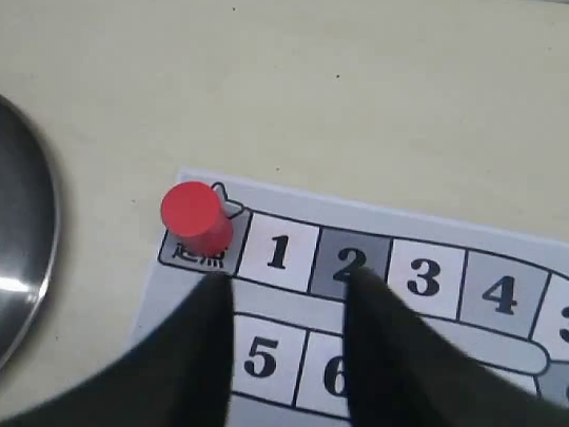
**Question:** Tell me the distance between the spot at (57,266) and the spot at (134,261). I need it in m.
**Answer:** 0.050

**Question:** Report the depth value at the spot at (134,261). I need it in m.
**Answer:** 0.339

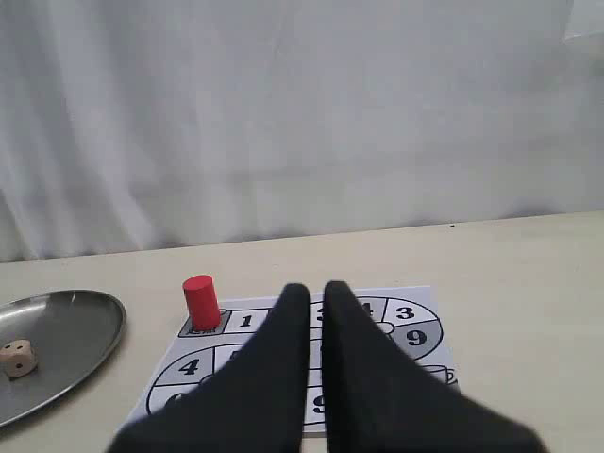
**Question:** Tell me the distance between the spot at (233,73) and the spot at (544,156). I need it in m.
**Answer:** 0.465

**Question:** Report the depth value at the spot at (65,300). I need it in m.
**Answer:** 0.628

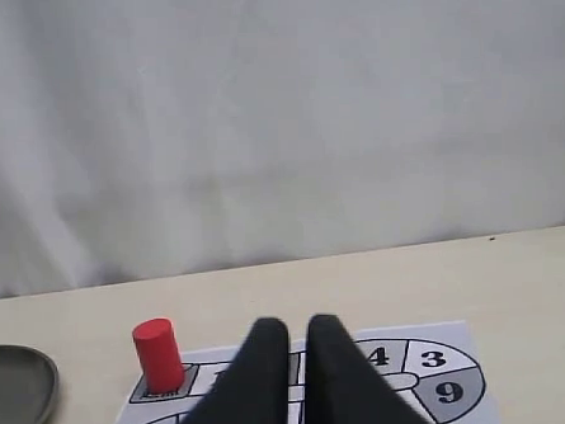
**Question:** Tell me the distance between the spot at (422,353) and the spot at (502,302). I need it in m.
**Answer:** 0.111

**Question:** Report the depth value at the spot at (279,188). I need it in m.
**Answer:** 0.722

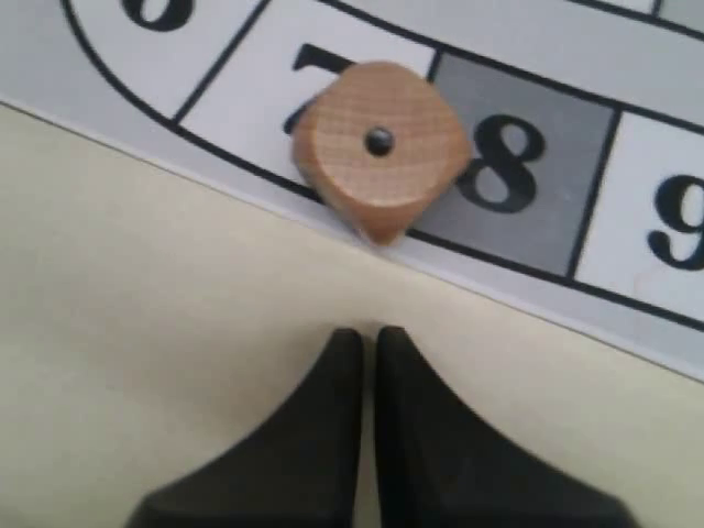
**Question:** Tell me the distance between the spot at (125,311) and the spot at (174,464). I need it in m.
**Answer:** 0.036

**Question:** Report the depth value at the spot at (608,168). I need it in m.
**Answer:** 0.131

